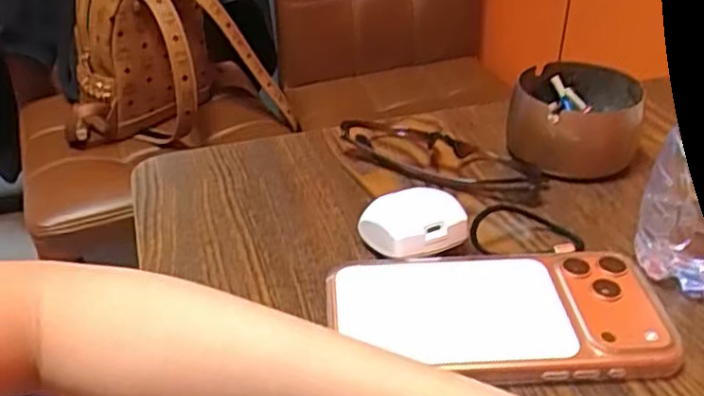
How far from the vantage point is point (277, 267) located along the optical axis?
39.2 centimetres

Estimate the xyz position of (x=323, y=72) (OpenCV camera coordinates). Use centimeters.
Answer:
(-5.9, -25.8, 143.1)

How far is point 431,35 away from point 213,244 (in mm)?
1094

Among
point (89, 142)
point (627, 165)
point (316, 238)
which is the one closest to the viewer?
point (316, 238)

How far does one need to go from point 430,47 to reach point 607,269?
112.2cm

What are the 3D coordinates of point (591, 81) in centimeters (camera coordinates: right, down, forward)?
(17.3, -8.4, 50.2)

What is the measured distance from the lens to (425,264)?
0.373 metres

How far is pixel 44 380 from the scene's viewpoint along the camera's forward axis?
0.961ft

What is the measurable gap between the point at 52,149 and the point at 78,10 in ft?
0.895

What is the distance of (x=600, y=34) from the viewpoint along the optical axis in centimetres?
126.3

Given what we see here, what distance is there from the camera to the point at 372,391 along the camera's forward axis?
0.245 meters

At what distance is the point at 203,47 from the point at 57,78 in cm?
27.4

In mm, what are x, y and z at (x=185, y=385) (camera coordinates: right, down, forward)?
(-65, 73, 273)

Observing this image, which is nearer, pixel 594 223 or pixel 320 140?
pixel 594 223

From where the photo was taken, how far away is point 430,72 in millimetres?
1386

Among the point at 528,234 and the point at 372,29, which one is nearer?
the point at 528,234

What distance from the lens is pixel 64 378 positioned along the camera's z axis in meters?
0.288

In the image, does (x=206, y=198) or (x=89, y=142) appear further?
(x=89, y=142)

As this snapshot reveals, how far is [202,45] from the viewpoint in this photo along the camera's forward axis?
3.951 ft

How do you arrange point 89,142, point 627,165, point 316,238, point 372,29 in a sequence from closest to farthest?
point 316,238 < point 627,165 < point 89,142 < point 372,29

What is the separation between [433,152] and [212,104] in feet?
2.907

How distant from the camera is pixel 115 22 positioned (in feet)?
3.419

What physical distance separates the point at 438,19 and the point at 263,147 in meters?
0.968
